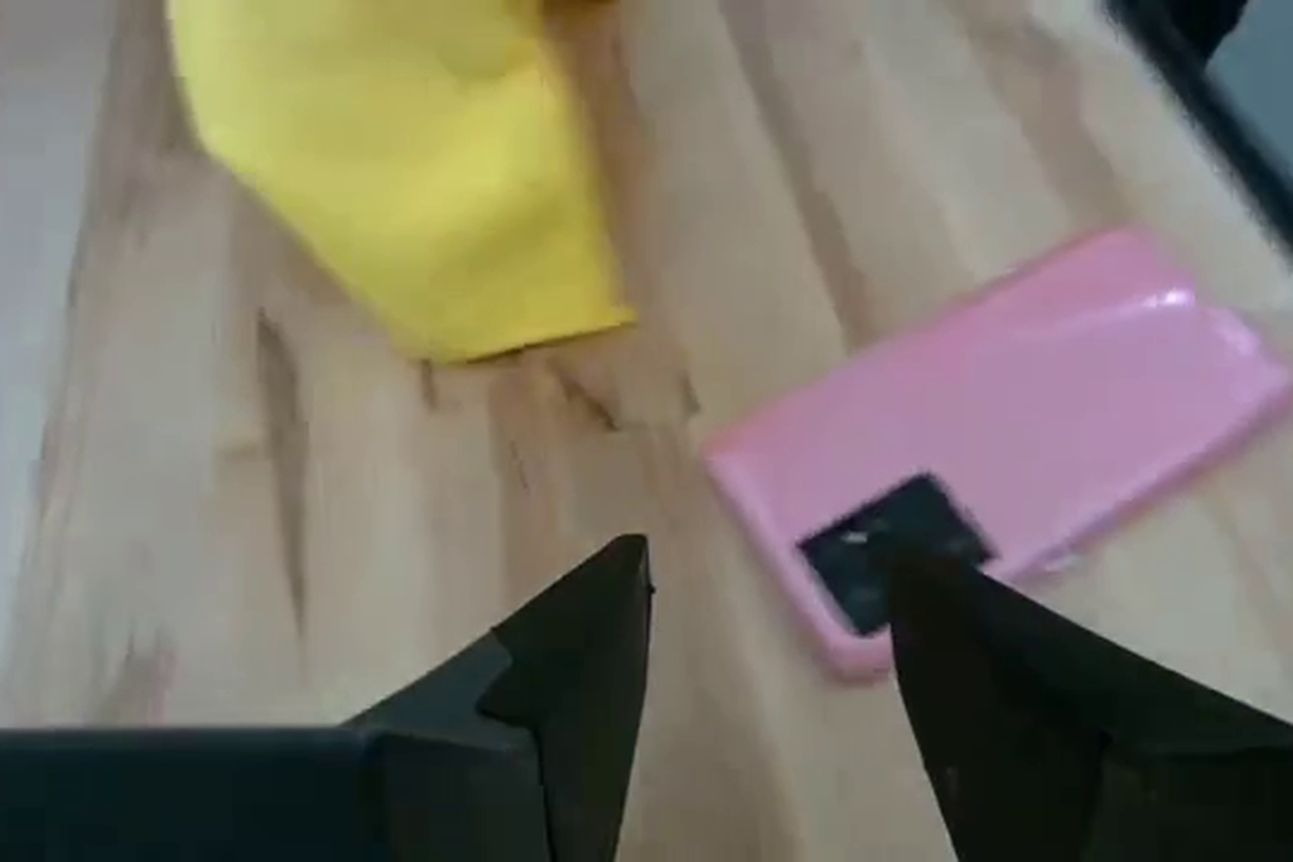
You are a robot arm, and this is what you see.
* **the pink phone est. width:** 71 mm
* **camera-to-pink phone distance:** 205 mm
